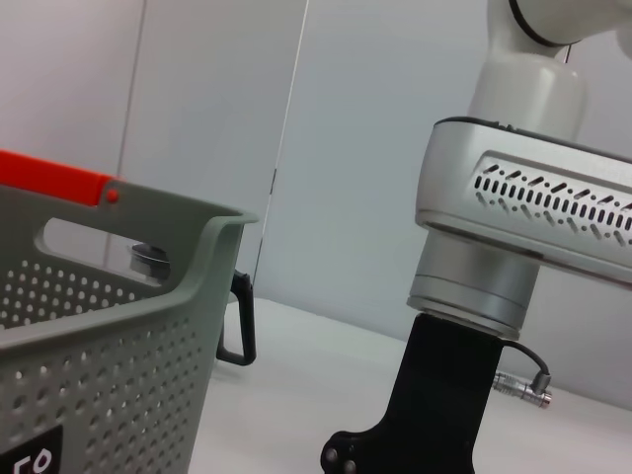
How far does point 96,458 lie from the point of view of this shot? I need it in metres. 0.253
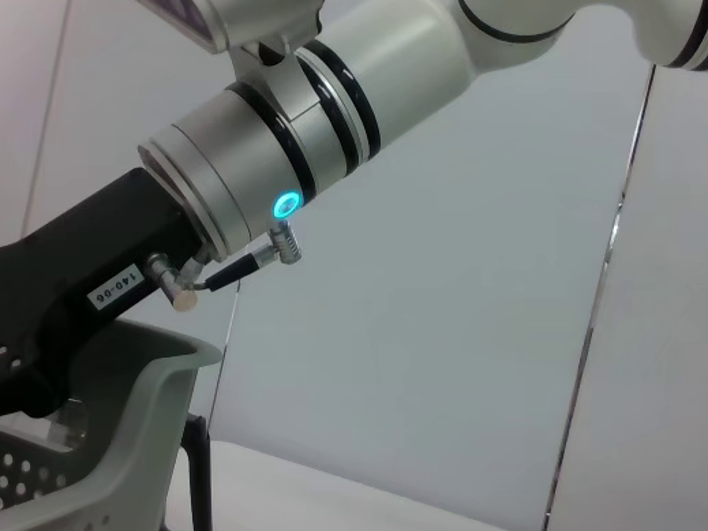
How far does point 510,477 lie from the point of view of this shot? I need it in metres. 0.846
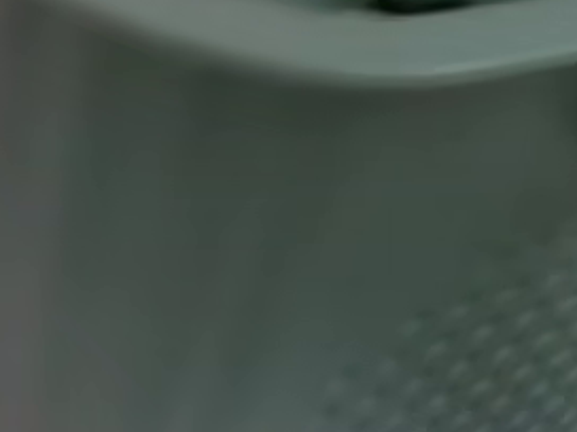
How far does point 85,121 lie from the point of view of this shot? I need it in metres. 0.144
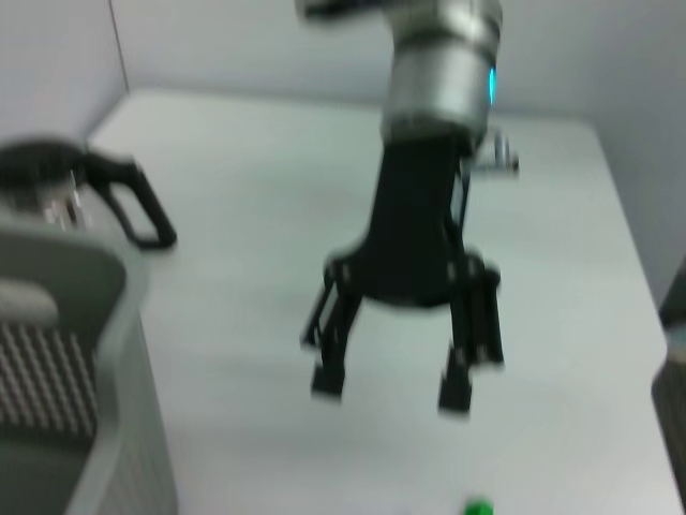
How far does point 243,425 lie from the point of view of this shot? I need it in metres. 0.458
